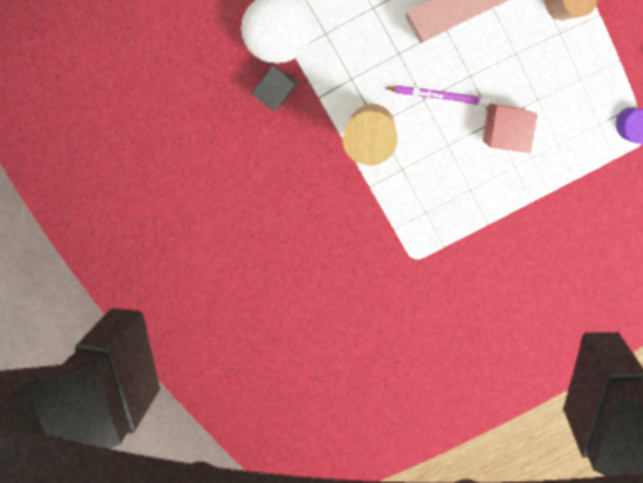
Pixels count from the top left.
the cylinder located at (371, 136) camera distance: 339 millimeters
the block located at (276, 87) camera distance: 386 millimeters
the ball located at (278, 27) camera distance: 349 millimeters
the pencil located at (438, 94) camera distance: 398 millimeters
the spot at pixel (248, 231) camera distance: 465 millimeters
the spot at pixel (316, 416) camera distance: 529 millimeters
